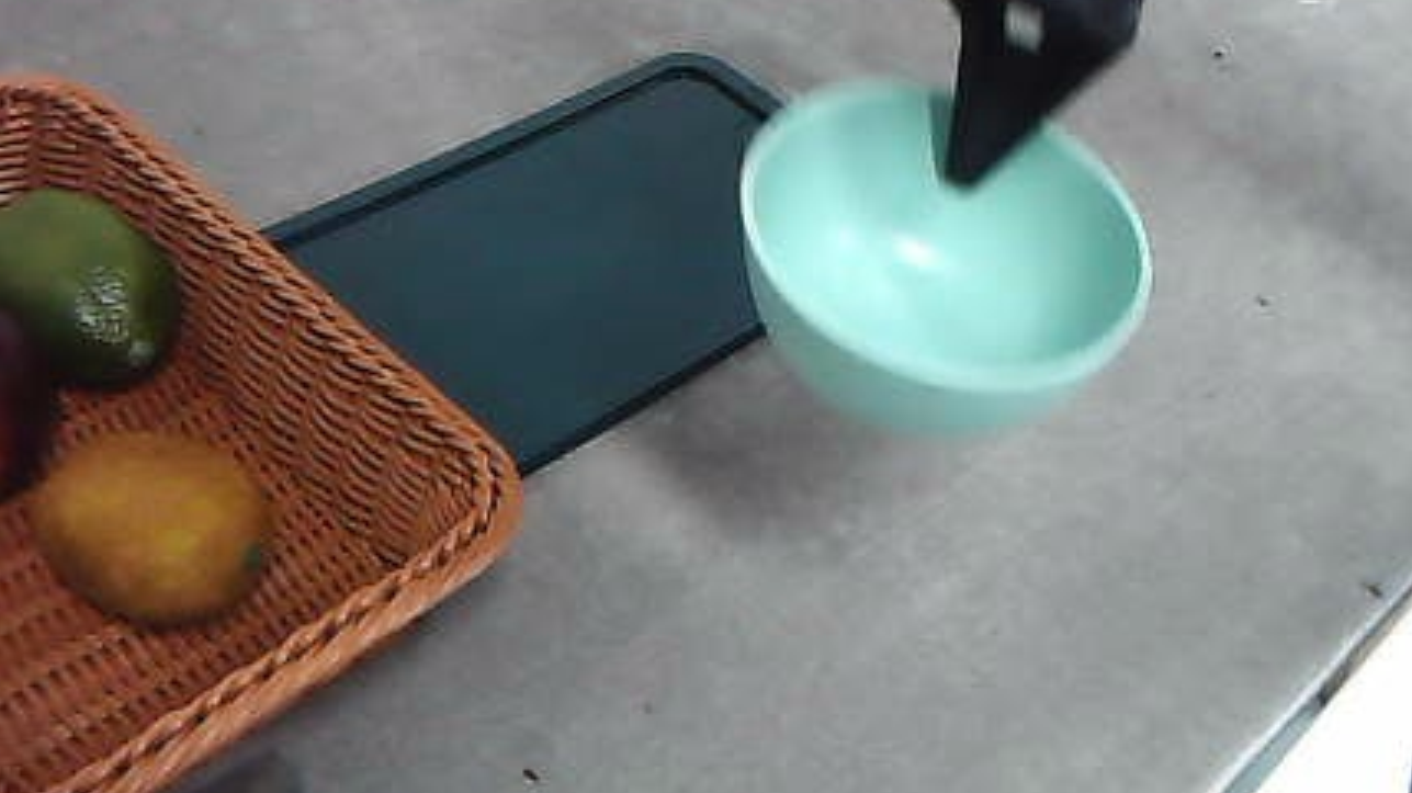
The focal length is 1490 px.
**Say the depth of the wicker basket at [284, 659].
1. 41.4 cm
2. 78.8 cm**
1

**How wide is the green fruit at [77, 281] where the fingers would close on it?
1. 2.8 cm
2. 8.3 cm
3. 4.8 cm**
3

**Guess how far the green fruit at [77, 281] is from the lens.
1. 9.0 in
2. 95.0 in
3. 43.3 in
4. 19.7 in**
4

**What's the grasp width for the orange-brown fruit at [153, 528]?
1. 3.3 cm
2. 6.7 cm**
2

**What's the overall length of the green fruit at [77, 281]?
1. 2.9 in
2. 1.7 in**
1

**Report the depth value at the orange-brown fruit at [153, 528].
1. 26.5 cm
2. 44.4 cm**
2

